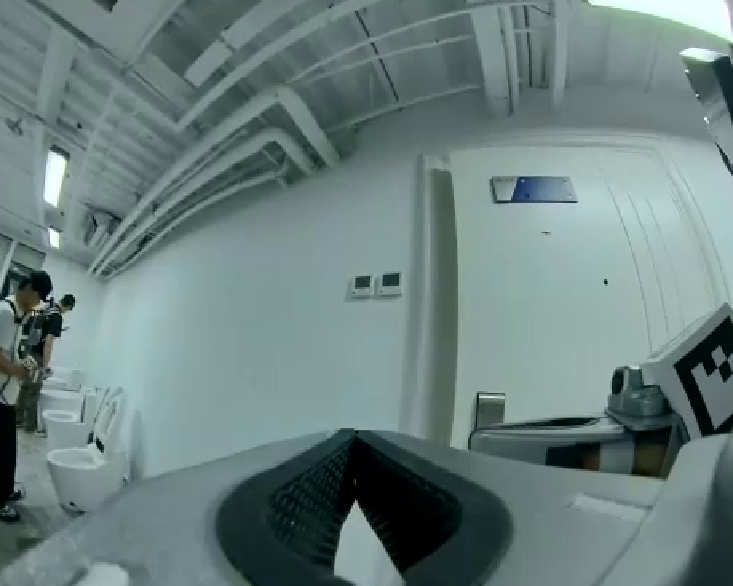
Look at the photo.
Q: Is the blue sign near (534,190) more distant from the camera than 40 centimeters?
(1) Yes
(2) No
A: (1)
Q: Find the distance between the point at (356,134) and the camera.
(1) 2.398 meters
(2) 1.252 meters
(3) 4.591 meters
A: (2)
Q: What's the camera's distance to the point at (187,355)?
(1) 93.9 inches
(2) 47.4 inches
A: (2)
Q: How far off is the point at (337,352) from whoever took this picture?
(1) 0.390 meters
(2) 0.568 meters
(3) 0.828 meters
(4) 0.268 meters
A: (3)
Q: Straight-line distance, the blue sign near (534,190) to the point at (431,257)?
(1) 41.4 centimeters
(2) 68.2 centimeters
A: (1)
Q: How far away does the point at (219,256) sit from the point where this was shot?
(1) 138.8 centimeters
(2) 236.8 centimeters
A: (1)
